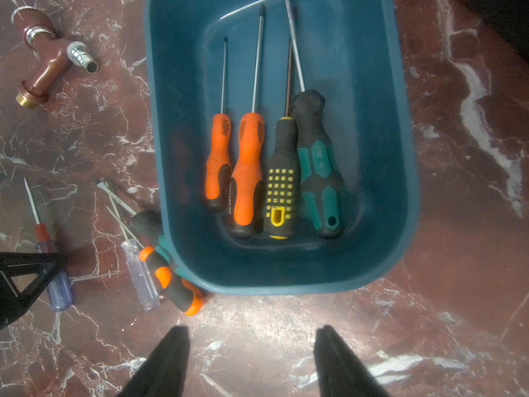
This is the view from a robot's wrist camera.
- If the robot turns its camera a little to the right, does the brown tap fitting @ (61, 52) move toward the middle of the view?
A) yes B) no
- B) no
- Where would you grab the brown tap fitting @ (61, 52), its left or right side, to pull it out toward the nearest side edge of the image?
A) left B) right
- A) left
- With a dark bar growing down from the image's top, would the orange-handled screwdriver @ (217, 166) stay uncovered longer than the brown tap fitting @ (61, 52)?
A) yes B) no
- A) yes
